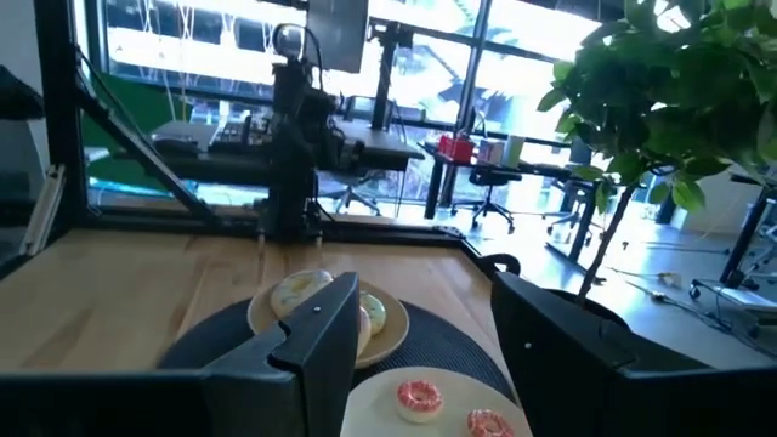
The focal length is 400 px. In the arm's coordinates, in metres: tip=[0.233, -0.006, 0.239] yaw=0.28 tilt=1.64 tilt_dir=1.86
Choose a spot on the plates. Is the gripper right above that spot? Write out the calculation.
Plates: at (386, 345)
Spot straight below the gripper: below the picture
Gap right in the picture ≈ 0.012 m
Gap up in the picture ≈ 0.309 m
Picture right, in the arm's axes = (cos(yaw), sin(yaw)) = (cos(0.28), sin(0.28)) = (0.961, 0.276)
Picture up, in the arm's axes = (-sin(yaw), cos(yaw)) = (-0.276, 0.961)
Move = gap right · picture right + gap up · picture up = 0.012 · (0.961, 0.276) + 0.309 · (-0.276, 0.961) = (-0.074, 0.300) m
Goal = tip + move = (0.233, -0.006) + (-0.074, 0.300) = (0.159, 0.294) m
Distance to move = √((-0.074)² + 0.300²) = 0.309 m
Lined up (within 0.02 m)? 0.309 ≥ 0.02, so no
